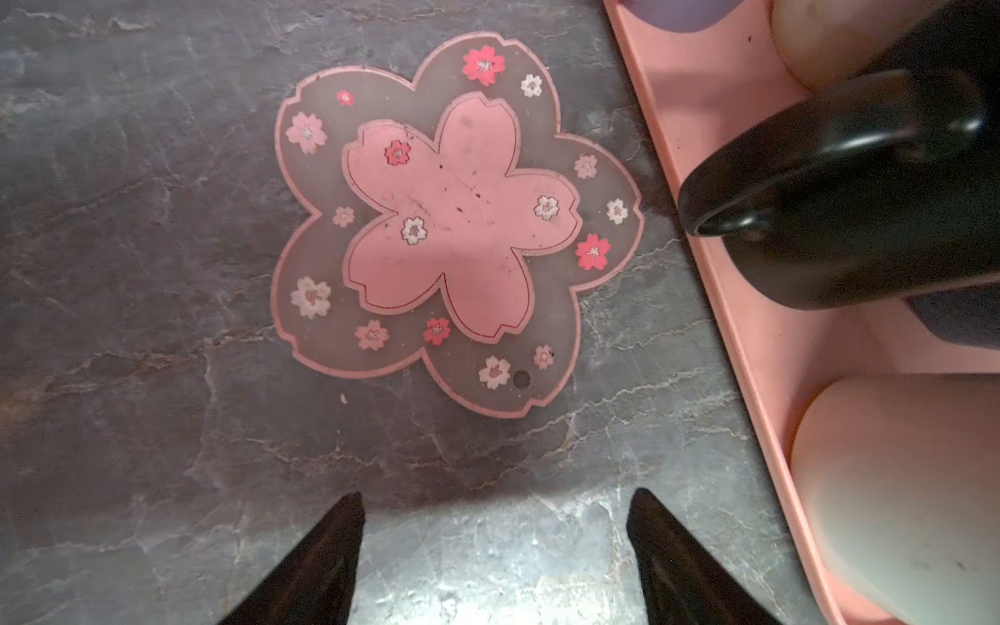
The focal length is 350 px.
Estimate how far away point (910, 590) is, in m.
0.11
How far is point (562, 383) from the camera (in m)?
0.14
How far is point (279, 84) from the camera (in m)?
0.14
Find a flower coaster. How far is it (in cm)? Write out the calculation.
Pixel: (477, 215)
Endpoints: (282, 170), (627, 259)
Span in pixels = sqrt((627 - 282)^2 + (259 - 170)^2) = 356 px
Actual span: about 14.6 cm
Distance = focal length * actual span / span in pixels = 350 * 14.6 / 356 = 14.4 cm
